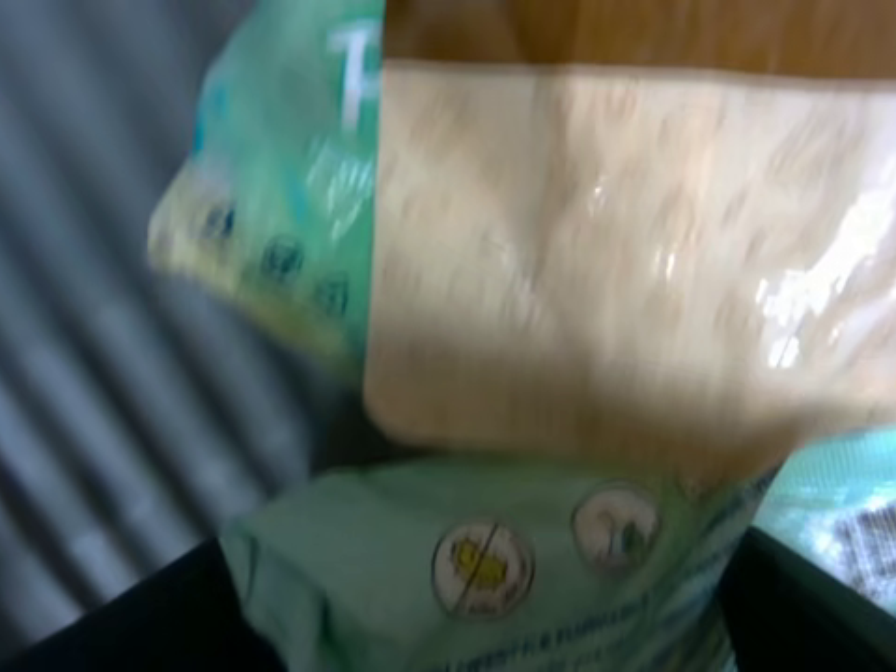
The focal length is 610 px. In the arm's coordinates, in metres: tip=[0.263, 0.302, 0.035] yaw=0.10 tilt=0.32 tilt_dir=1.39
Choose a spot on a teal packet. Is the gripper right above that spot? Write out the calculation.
Teal packet: at (488, 598)
Going straight down, the gripper lands at: (502, 552)
Offset right in the image ≈ -0.003 m
Offset up in the image ≈ 0.006 m, ignoring height (the point only appears below the landing spot because of the viewpoint)
Image right, in the arm's axes = (cos(yaw), sin(yaw)) = (cos(0.10), sin(0.10)) = (0.995, 0.100)
Image up, in the arm's axes = (-sin(yaw), cos(yaw)) = (-0.100, 0.995)
Move = offset right * image right + offset up * image up = -0.003 * (0.995, 0.100) + 0.006 * (-0.100, 0.995) = (-0.004, 0.006) m
Target = tip + move = (0.263, 0.302) + (-0.004, 0.006) = (0.259, 0.308) m
Length of the move = sqrt((-0.004)^2 + 0.006^2) = 0.007 m
Lined up (within 0.02 m)? 0.007 < 0.02, so yes
